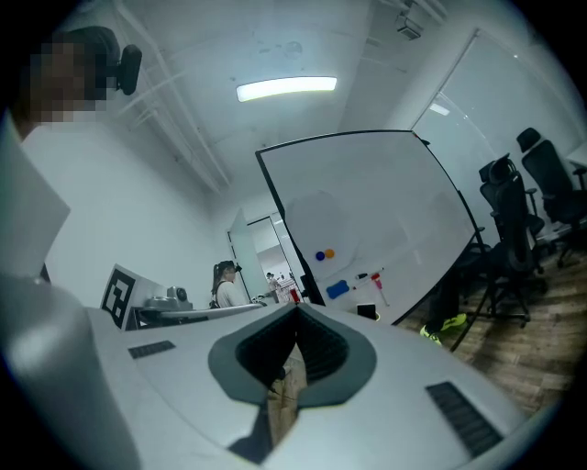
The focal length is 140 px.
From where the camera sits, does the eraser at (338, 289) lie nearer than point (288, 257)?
yes
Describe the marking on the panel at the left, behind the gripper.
It has a blocky black-and-white square pattern, like a fiducial marker.
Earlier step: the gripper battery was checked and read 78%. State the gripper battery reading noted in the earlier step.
78%
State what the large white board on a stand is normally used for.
It is normally used for writing and drawing with erasable markers.
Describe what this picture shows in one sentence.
A fisheye view over a gripper shows a white-walled office with a tilted-looking whiteboard, black office chairs on a wood-look floor, and a person with dark hair near a doorway in the background.
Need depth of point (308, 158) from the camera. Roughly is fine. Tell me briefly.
Somewhere near 0.6 m.
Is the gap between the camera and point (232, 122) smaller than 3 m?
yes
